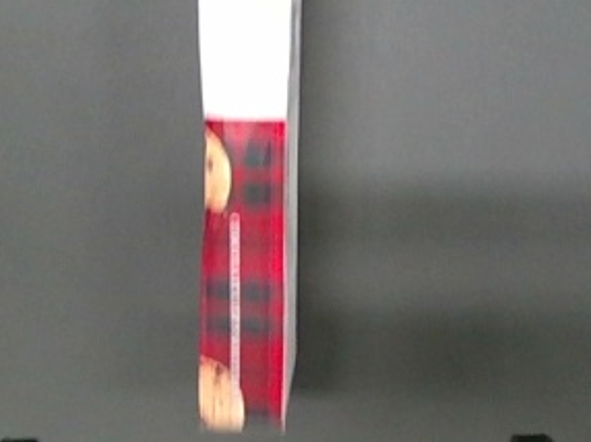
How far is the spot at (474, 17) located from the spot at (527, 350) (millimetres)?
I get 187 millimetres.
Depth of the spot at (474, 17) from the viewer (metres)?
Roughly 0.410 metres.
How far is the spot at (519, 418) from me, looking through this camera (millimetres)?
Looks like 460 millimetres.
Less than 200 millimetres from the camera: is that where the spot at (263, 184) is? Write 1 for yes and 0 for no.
0
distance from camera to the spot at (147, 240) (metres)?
Looks like 0.458 metres.
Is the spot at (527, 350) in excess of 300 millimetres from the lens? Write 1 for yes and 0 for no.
1
